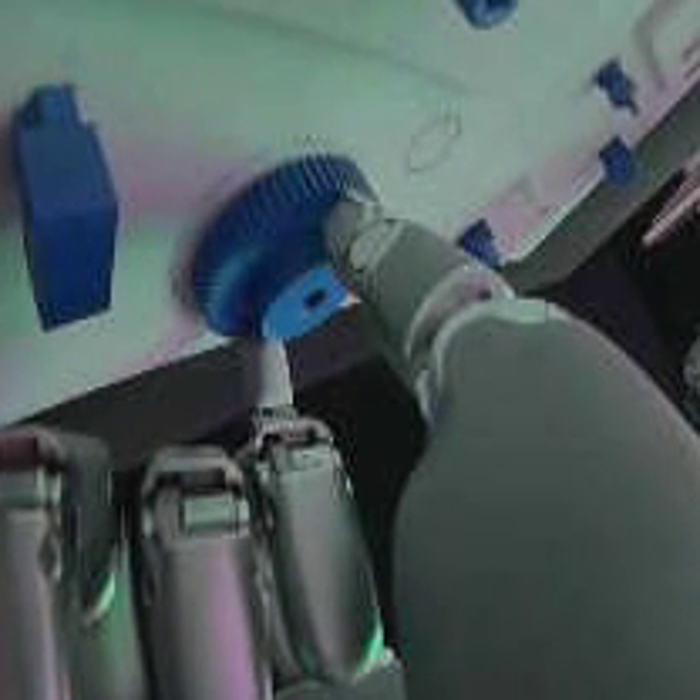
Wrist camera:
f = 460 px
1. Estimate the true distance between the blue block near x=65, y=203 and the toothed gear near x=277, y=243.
They're about 69 mm apart.
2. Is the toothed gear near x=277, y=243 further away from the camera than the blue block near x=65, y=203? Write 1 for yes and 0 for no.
1
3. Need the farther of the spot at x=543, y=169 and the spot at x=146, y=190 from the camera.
The farther one is the spot at x=543, y=169.
